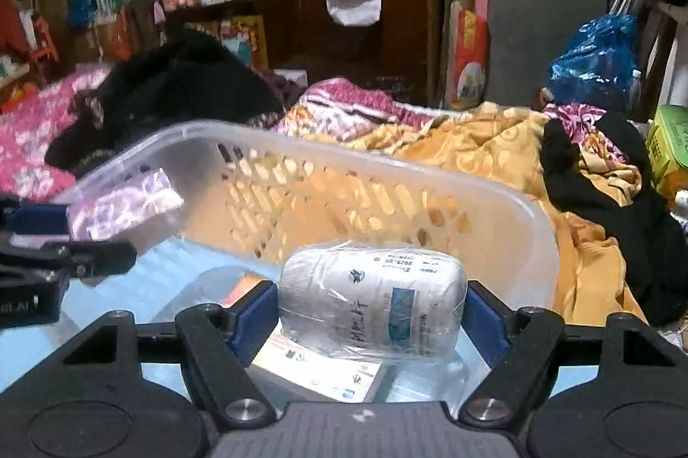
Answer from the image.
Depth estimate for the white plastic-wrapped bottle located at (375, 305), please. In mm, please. Looks like 128 millimeters.
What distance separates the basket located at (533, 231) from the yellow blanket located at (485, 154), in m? Roughly 0.834 meters.
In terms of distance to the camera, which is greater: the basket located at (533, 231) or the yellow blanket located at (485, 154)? I'd go with the yellow blanket.
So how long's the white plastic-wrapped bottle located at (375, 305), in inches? I'd put the white plastic-wrapped bottle located at (375, 305) at 2.4 inches.
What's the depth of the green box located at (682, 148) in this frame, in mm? It's 791 millimeters away.
